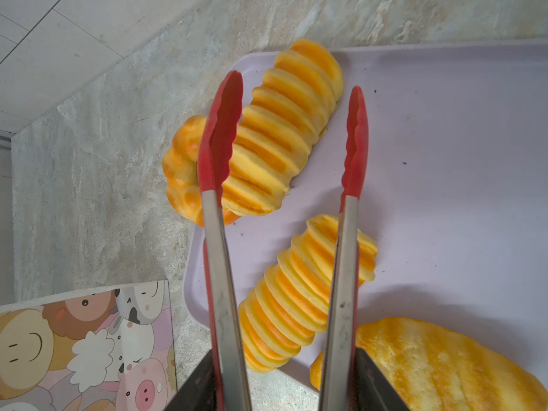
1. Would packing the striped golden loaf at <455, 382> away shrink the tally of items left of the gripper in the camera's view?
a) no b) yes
a)
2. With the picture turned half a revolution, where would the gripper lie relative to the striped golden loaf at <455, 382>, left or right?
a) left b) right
b)
